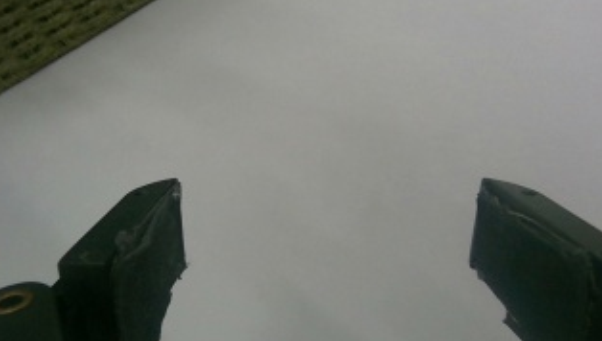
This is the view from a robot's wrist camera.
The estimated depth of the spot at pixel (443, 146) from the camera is 9 inches.
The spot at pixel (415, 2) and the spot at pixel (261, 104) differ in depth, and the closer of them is the spot at pixel (261, 104).
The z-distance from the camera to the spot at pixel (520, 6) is 12 inches.
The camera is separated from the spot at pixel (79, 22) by 12 inches.
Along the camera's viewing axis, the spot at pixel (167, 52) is 12 inches out.
